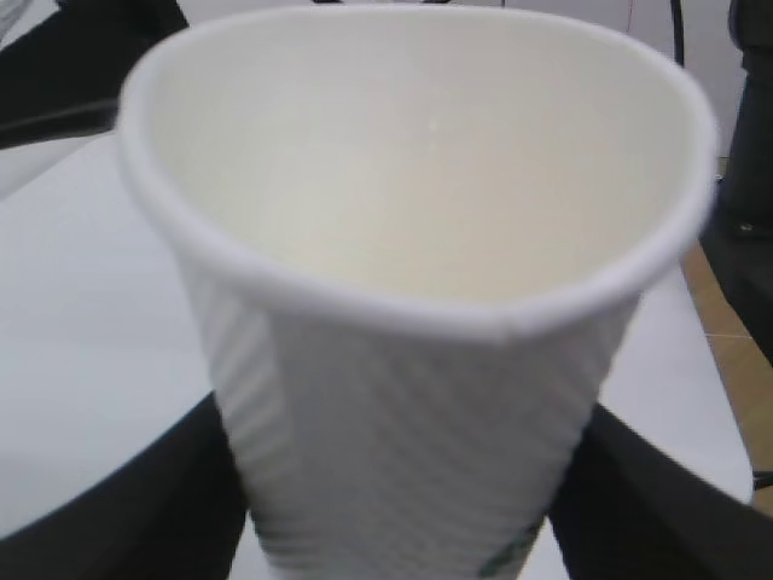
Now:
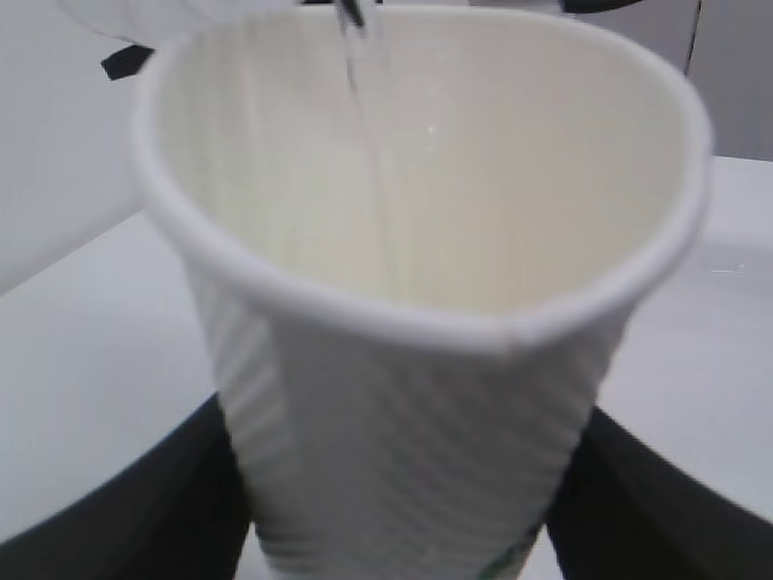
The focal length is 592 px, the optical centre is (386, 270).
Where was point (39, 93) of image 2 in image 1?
out of view
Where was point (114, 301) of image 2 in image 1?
out of view
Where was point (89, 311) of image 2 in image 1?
out of view
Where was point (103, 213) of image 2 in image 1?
out of view
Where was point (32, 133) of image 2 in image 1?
out of view
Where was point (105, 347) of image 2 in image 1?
out of view
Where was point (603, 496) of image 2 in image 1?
on the gripper
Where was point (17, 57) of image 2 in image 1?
out of view
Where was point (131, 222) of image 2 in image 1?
out of view
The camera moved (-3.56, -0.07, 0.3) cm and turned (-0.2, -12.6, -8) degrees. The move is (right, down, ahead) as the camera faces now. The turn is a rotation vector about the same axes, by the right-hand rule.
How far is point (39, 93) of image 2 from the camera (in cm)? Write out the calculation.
Same point in image 1: out of view, so can't triangulate
Depth by eye ≈ 46.5 cm
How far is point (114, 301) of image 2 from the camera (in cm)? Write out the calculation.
Same point in image 1: out of view, so can't triangulate
Depth by eye ≈ 42.4 cm
